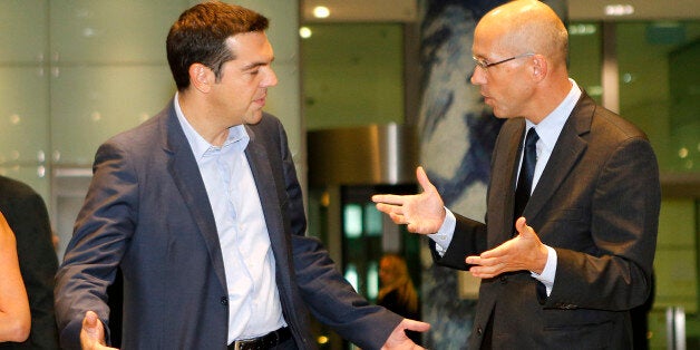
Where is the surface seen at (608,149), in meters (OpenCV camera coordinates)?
(0.79, -0.08, 3.34)

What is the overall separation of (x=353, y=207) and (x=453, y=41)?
4193 mm

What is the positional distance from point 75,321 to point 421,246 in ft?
15.8

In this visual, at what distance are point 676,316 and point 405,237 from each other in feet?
8.85

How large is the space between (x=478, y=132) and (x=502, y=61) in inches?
134

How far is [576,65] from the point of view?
11.3 metres

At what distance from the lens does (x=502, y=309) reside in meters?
3.53

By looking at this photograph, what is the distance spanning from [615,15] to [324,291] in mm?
8196

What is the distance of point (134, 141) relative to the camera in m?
3.27

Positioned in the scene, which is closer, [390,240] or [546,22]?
[546,22]

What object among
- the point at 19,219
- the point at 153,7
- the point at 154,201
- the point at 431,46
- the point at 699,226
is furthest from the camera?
the point at 699,226

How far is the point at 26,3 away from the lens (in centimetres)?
944

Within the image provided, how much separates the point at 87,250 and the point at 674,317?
8.10 m

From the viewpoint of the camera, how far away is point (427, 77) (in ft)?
23.7

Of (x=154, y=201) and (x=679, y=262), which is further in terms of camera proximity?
(x=679, y=262)

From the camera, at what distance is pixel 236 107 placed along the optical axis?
11.2 feet

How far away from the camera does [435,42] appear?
716 centimetres

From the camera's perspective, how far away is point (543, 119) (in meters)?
3.58

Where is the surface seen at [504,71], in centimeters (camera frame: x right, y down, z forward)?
(51, -34, 362)

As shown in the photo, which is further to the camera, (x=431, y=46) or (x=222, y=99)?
(x=431, y=46)

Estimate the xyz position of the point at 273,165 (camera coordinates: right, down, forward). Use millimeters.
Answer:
(-243, -30, 3486)

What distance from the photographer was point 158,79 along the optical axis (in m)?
9.45

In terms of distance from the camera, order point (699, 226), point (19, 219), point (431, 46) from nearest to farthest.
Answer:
point (19, 219), point (431, 46), point (699, 226)
